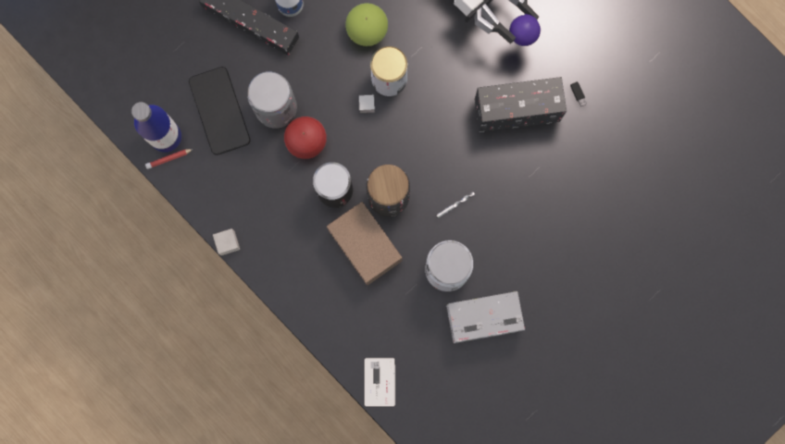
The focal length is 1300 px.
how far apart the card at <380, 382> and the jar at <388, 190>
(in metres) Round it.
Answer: approx 0.4 m
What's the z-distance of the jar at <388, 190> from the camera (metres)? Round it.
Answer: I'd estimate 2.2 m.
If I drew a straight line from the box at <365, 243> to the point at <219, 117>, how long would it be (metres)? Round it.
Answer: Just about 0.4 m.
